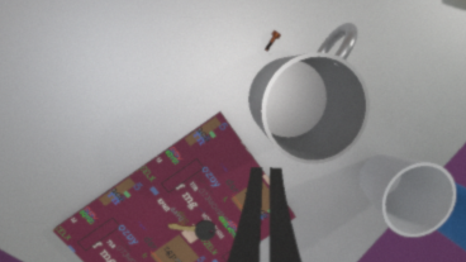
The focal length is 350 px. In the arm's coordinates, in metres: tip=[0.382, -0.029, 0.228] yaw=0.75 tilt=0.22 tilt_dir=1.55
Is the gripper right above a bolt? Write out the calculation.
Bolt: pixel (272, 39)
Spot straight below the gripper: (233, 108)
Gap right in the image ≈ 0.039 m
Gap up in the image ≈ 0.068 m
Image right, in the arm's axes = (cos(yaw), sin(yaw)) = (cos(0.75), sin(0.75)) = (0.732, 0.682)
Image up, in the arm's axes = (-sin(yaw), cos(yaw)) = (-0.682, 0.732)
Move = gap right × image right + gap up × image up = 0.039 × (0.732, 0.682) + 0.068 × (-0.682, 0.732) = (-0.018, 0.076) m
Target = tip + move = (0.382, -0.029) + (-0.018, 0.076) = (0.364, 0.047) m
Length of the move = √((-0.018)² + 0.076²) = 0.078 m
Lined up (within 0.02 m)? 0.078 ≥ 0.02, so no
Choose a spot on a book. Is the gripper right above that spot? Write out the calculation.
Book: pixel (162, 198)
Spot straight below the gripper: (233, 108)
Gap right in the image ≈ -0.074 m
Gap up in the image ≈ -0.092 m
Image right, in the arm's axes = (cos(yaw), sin(yaw)) = (cos(0.75), sin(0.75)) = (0.732, 0.682)
Image up, in the arm's axes = (-sin(yaw), cos(yaw)) = (-0.682, 0.732)
Move = gap right × image right + gap up × image up = -0.074 × (0.732, 0.682) + (-0.092) × (-0.682, 0.732) = (0.009, -0.118) m
Target = tip + move = (0.382, -0.029) + (0.009, -0.118) = (0.391, -0.147) m
Length of the move = √(0.009² + (-0.118)²) = 0.118 m
Lined up (within 0.02 m)? 0.118 ≥ 0.02, so no
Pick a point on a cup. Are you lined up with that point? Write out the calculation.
Cup: pixel (409, 194)
Spot straight below the gripper: (233, 108)
Gap right in the image ≈ 0.193 m
Gap up in the image ≈ -0.091 m
Image right, in the arm's axes = (cos(yaw), sin(yaw)) = (cos(0.75), sin(0.75)) = (0.732, 0.682)
Image up, in the arm's axes = (-sin(yaw), cos(yaw)) = (-0.682, 0.732)
Move = gap right × image right + gap up × image up = 0.193 × (0.732, 0.682) + (-0.091) × (-0.682, 0.732) = (0.203, 0.065) m
Target = tip + move = (0.382, -0.029) + (0.203, 0.065) = (0.585, 0.036) m
Length of the move = √(0.203² + 0.065²) = 0.213 m
Lined up (within 0.02 m)? 0.213 ≥ 0.02, so no
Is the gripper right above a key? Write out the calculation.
Key: pixel (199, 229)
Spot straight below the gripper: (233, 108)
Gap right in the image ≈ -0.037 m
Gap up in the image ≈ -0.128 m
Image right, in the arm's axes = (cos(yaw), sin(yaw)) = (cos(0.75), sin(0.75)) = (0.732, 0.682)
Image up, in the arm's axes = (-sin(yaw), cos(yaw)) = (-0.682, 0.732)
Move = gap right × image right + gap up × image up = -0.037 × (0.732, 0.682) + (-0.128) × (-0.682, 0.732) = (0.060, -0.119) m
Target = tip + move = (0.382, -0.029) + (0.060, -0.119) = (0.442, -0.148) m
Length of the move = √(0.060² + (-0.119)²) = 0.133 m
Lined up (within 0.02 m)? 0.133 ≥ 0.02, so no
